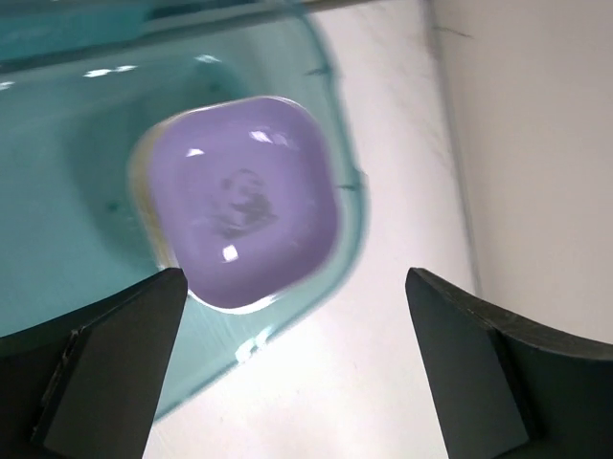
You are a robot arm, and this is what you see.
Determine whether the spot at pixel (x=476, y=138) is positioned at a distance of less than 16 inches from the camera. -> Nope
What's the camera's distance to the bin near (x=78, y=143)? Spell it out. -> Ten inches
Which is the closer of the two, the spot at pixel (x=124, y=299) or the purple plate near (x=244, y=215)? -> The spot at pixel (x=124, y=299)
In terms of depth, which comes first from the camera: the spot at pixel (x=341, y=28) or the spot at pixel (x=19, y=422)? -> The spot at pixel (x=19, y=422)
How far apart, point to point, are the bin near (x=78, y=143) and the spot at pixel (x=124, y=299)? Spell it out. -> Eight inches
What's the straight distance from the spot at pixel (x=254, y=318) over to the purple plate near (x=244, y=215)? Spell it out. -> Five inches
Tell me the distance between the spot at pixel (x=29, y=107) and the spot at pixel (x=476, y=138). Spell it out. -> Twenty inches
does the spot at pixel (x=292, y=320) exceed 40 inches in distance from the camera -> Nope
